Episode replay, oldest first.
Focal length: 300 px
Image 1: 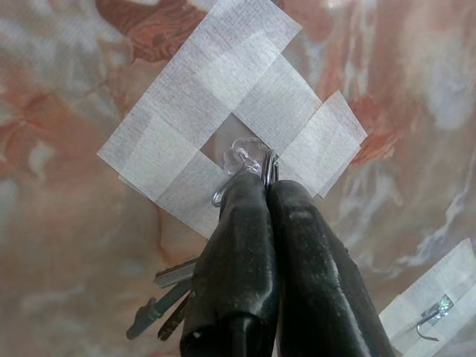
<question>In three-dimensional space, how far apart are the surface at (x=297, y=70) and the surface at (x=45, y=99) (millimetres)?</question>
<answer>108 mm</answer>
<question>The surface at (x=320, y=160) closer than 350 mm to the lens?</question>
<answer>Yes</answer>
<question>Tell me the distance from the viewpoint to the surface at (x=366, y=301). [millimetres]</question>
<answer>57 mm</answer>
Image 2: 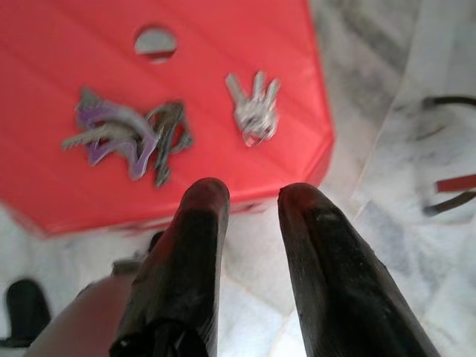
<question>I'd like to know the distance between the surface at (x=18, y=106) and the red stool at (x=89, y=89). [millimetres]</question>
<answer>53 mm</answer>
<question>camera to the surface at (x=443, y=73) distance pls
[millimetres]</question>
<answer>812 mm</answer>
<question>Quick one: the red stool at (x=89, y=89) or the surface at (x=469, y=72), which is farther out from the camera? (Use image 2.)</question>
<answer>The surface at (x=469, y=72)</answer>
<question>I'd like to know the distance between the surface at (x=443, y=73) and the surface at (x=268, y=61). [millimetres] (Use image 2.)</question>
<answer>795 mm</answer>
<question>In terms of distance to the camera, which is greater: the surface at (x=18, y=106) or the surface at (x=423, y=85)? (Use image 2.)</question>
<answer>The surface at (x=423, y=85)</answer>
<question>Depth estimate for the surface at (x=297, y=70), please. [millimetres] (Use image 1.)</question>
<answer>140 mm</answer>
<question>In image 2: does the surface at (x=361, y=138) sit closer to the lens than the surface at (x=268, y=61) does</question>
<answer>No</answer>
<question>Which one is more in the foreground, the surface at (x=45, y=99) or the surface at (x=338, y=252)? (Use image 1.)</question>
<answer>The surface at (x=338, y=252)</answer>
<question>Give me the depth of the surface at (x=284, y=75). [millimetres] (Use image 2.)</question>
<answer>250 mm</answer>
